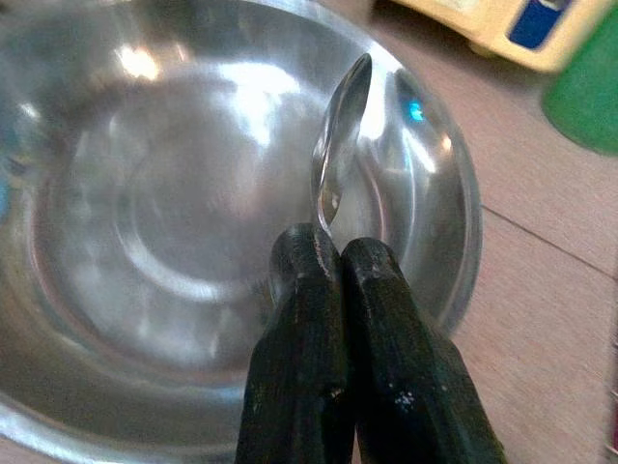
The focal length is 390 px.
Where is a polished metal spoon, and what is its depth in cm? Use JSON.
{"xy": [338, 155], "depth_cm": 12.7}
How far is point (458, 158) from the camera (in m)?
0.139
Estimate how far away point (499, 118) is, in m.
0.212
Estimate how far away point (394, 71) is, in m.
0.152
